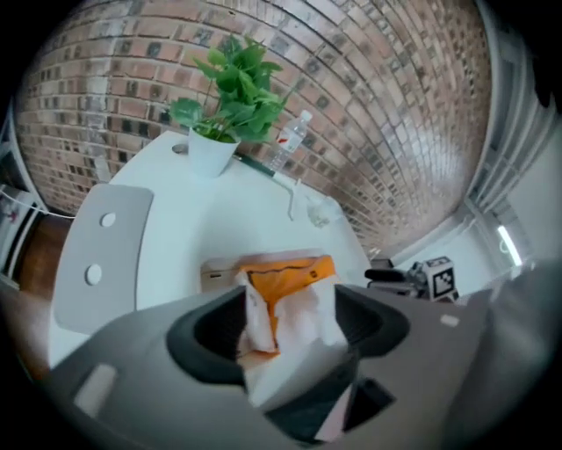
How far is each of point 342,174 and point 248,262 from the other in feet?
1.831

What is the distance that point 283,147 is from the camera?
361 mm

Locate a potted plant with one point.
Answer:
[230,100]

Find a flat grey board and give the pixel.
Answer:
[101,255]

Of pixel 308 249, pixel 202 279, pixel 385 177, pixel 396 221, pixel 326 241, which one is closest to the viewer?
pixel 202 279

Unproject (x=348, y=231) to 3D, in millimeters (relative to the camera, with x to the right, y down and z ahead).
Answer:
(282, 32, 541)

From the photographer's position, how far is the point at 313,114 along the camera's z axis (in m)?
0.344

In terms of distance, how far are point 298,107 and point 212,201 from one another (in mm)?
368

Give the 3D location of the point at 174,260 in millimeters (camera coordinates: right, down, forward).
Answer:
(-152, 51, 151)

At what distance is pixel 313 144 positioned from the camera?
429mm

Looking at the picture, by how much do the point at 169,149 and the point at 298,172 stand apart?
17.36 inches

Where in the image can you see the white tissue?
(302,327)

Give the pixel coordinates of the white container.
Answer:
(214, 274)

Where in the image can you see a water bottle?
(290, 140)

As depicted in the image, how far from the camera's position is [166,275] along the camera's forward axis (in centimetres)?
13.5

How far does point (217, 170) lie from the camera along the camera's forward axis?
0.265 meters

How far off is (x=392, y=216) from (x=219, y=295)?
1.390m

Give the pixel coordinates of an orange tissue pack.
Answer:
[286,271]

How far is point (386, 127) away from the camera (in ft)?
1.260

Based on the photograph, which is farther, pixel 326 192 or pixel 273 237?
pixel 326 192

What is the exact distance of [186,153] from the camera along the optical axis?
27.0 cm

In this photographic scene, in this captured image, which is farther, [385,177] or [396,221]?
[396,221]

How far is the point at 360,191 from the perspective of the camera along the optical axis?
670 millimetres
